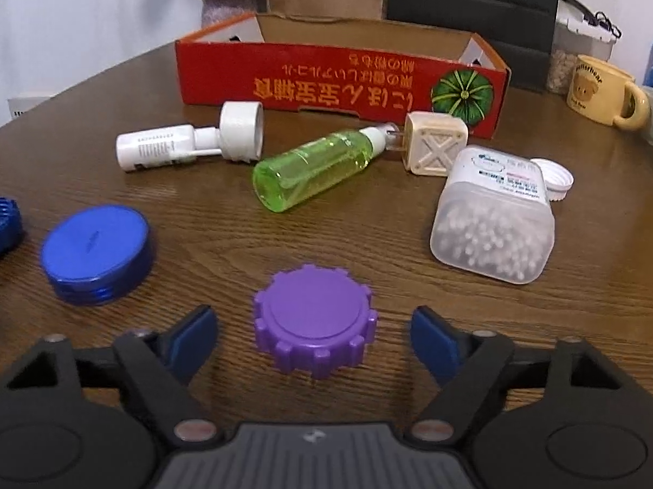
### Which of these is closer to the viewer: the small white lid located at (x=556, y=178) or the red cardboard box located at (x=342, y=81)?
The small white lid, I think.

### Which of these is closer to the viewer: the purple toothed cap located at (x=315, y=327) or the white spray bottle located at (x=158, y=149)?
The purple toothed cap, I think.

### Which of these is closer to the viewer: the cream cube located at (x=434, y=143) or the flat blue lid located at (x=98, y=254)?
The flat blue lid, I think.

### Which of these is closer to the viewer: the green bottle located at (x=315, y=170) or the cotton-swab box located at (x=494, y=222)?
The cotton-swab box, I think.

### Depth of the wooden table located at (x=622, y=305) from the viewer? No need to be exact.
19 centimeters from the camera.

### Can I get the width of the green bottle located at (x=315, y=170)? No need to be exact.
It's about 3 centimeters across.

